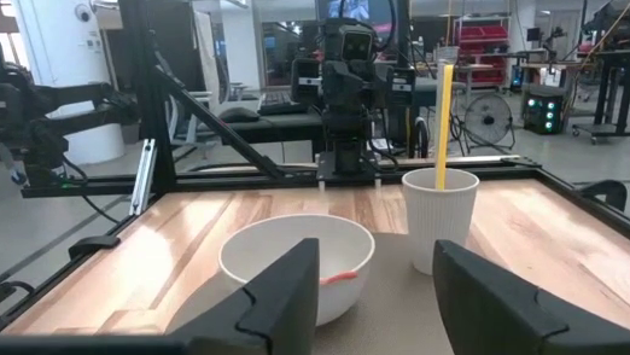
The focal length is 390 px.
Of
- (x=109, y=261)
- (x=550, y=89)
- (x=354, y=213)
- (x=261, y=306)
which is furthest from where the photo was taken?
(x=550, y=89)

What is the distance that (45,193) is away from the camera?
2.589ft

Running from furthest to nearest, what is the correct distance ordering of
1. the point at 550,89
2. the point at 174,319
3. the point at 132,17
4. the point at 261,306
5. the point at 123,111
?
the point at 550,89 → the point at 123,111 → the point at 132,17 → the point at 174,319 → the point at 261,306

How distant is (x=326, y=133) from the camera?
2.428ft

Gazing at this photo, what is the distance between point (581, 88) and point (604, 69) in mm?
761

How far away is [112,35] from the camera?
13.354 ft

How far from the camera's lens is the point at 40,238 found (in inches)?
100.66

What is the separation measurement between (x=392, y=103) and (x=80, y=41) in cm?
387.4

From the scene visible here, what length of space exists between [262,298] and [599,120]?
521.5 cm

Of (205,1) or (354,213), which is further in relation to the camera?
(205,1)

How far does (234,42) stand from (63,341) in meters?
5.03

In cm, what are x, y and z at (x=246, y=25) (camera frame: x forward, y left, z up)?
(468.8, 79.0, 177.2)

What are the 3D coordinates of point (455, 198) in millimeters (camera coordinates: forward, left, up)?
(387, -142, -21)

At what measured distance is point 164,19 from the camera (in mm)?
3937

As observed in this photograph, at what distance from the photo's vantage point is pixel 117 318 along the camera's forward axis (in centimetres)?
40.1

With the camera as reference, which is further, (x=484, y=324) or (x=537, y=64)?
(x=537, y=64)

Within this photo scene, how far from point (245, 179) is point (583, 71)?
481.4cm

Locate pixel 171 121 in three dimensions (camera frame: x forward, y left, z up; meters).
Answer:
(0.766, 0.271, 0.106)

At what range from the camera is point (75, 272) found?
49.8 centimetres

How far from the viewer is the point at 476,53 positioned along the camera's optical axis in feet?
16.09

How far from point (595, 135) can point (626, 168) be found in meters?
0.96

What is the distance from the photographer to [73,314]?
41.1 cm

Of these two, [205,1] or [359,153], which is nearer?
[359,153]
